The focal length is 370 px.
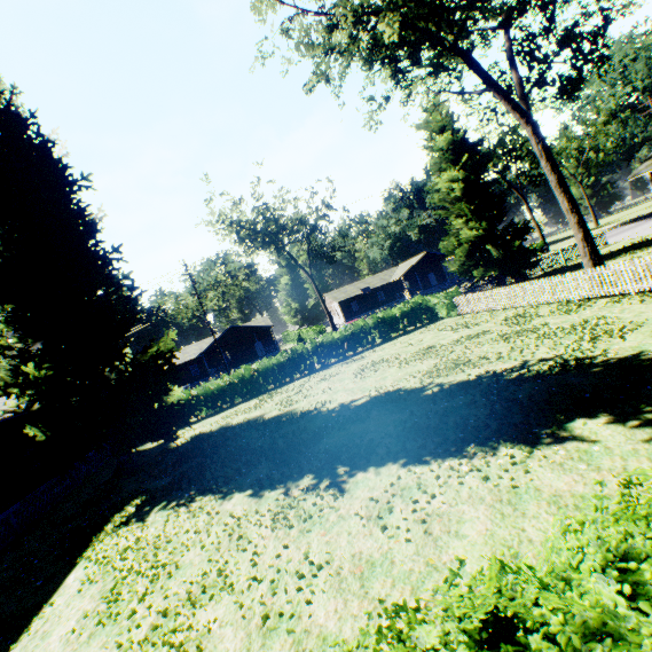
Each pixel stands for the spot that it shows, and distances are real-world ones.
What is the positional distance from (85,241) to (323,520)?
15.5m

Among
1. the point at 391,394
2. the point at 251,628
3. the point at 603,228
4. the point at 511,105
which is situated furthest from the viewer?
the point at 603,228

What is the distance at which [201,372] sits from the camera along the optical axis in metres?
53.8

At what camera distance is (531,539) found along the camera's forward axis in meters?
4.97

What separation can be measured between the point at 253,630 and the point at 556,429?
6276 mm

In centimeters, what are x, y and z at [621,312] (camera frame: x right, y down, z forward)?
(1019, -48, 1313)

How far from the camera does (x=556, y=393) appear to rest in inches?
345

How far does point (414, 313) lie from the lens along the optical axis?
1121 inches

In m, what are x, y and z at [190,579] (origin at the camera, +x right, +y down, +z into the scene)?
(-2.56, 4.79, 6.86)

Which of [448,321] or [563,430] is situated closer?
[563,430]

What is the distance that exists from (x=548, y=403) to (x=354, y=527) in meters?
5.12

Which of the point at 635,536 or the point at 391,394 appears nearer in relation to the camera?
the point at 635,536

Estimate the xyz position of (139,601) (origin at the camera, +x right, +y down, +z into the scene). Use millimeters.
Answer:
(-3473, 5102, 6695)

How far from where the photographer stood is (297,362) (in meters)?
26.7

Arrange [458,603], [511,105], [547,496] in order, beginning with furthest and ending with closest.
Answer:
[511,105]
[547,496]
[458,603]

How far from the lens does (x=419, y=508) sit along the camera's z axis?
6.37m

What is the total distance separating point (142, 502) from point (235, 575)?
741 centimetres

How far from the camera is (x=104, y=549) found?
936cm

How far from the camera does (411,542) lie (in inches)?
224

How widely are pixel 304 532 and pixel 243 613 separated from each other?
1.77 metres

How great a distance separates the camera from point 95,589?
7763 millimetres

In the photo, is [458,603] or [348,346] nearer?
[458,603]

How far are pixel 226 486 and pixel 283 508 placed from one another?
3.39 metres
